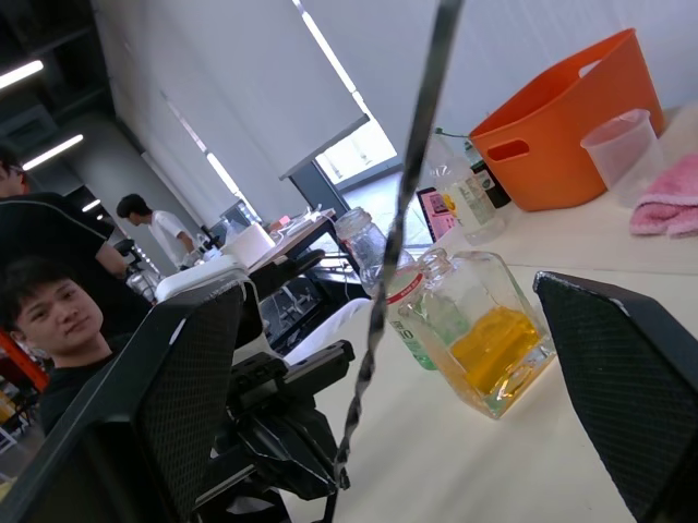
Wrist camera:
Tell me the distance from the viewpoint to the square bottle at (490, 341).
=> 36.0 centimetres from the camera.
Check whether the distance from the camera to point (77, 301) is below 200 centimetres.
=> yes
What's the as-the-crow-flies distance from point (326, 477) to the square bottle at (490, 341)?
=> About 24.4 centimetres apart.
